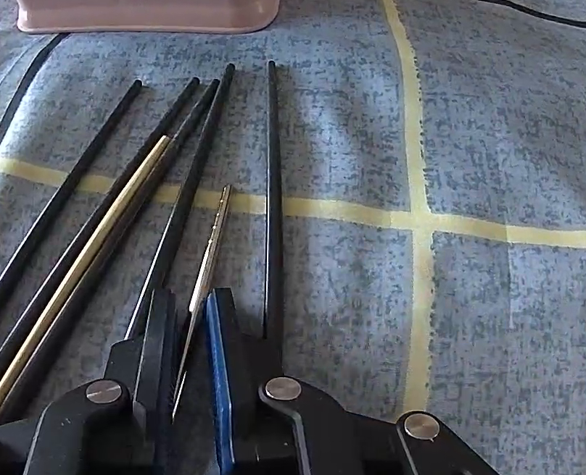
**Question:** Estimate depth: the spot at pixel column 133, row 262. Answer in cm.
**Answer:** approx. 13.4 centimetres

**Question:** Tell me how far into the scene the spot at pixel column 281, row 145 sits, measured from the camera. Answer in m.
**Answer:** approx. 0.157 metres

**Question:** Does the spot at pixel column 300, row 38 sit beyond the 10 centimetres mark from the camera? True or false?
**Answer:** true

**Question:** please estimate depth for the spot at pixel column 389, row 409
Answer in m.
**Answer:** approx. 0.117 metres

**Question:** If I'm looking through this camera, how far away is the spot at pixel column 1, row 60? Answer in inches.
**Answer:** approx. 7.0 inches

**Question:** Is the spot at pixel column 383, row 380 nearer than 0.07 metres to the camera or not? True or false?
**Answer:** false

